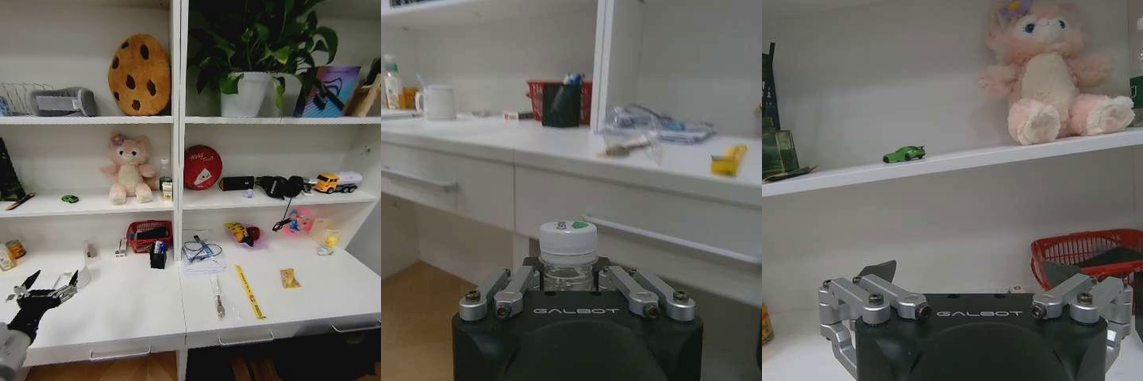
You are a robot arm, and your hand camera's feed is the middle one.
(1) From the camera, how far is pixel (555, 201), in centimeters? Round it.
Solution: 48 cm
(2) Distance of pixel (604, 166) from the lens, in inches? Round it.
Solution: 17 in
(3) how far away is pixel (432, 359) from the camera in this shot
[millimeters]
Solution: 989 mm
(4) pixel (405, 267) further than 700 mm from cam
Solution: yes
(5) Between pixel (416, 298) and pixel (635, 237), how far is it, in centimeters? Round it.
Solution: 119 cm
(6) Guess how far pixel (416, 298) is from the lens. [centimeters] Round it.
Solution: 126 cm
